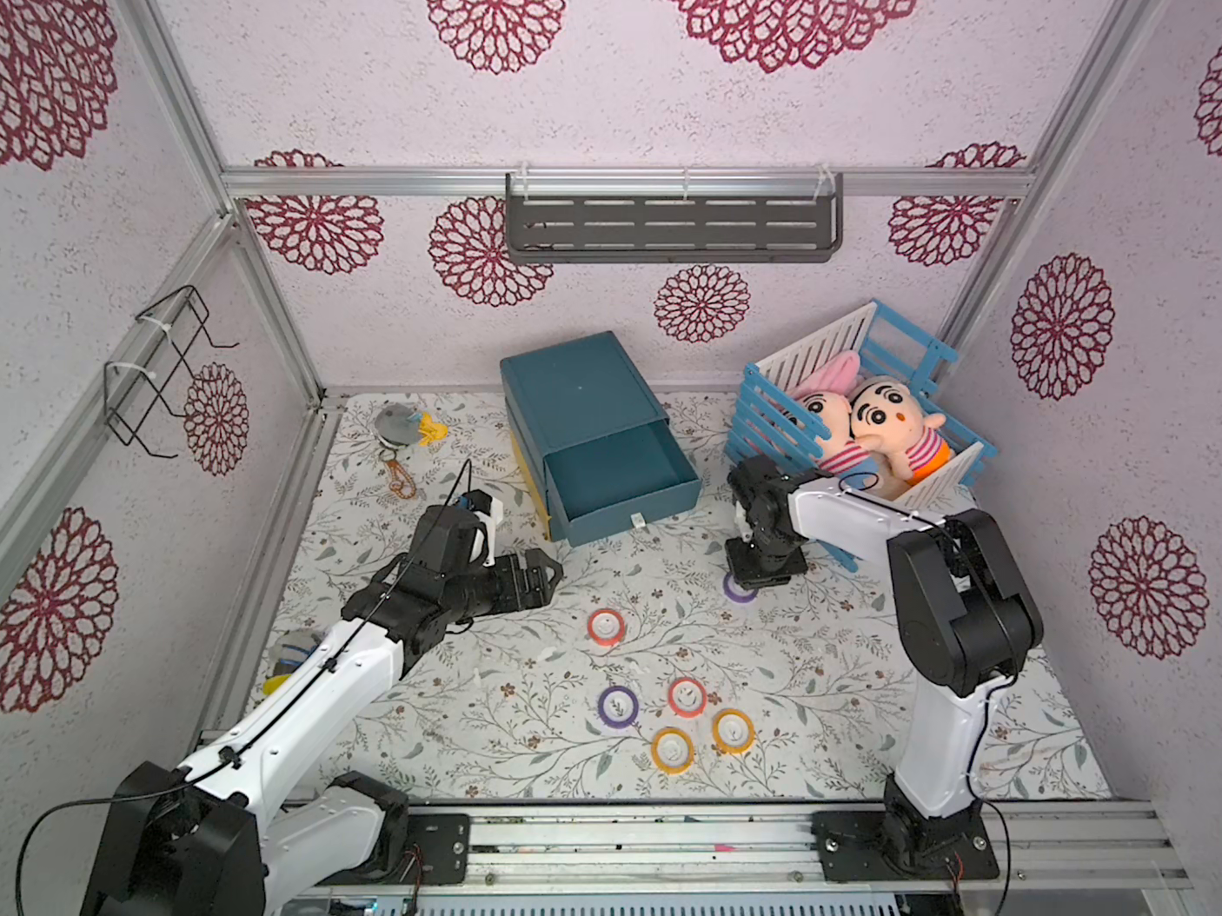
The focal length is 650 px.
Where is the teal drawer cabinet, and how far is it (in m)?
(597, 447), 0.864 m
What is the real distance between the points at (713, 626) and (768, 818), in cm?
24.9
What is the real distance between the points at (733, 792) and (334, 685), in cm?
53.2
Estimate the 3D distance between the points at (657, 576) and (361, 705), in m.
0.538
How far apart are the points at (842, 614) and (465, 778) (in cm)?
57.2
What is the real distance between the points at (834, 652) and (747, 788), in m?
0.230
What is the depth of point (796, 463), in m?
0.984
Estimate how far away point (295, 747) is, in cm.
46.6
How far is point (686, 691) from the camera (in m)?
0.879
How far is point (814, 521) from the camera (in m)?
0.694
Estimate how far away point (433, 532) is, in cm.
63.8
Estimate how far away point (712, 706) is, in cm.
86.3
